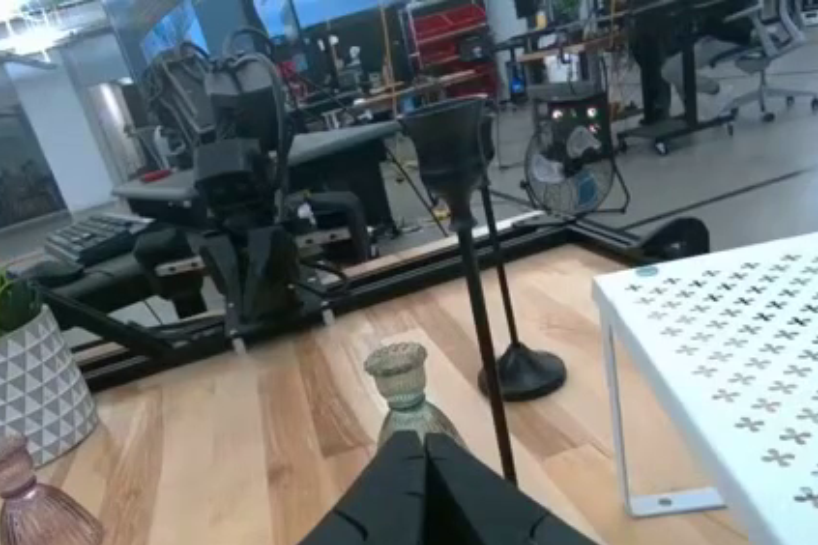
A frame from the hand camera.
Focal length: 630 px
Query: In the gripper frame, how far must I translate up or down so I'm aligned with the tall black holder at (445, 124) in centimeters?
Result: up 5.3
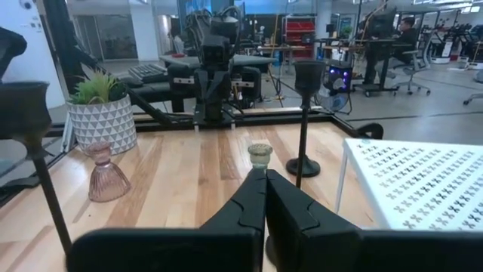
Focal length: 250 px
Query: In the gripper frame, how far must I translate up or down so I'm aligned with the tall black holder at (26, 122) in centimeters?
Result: up 1.5
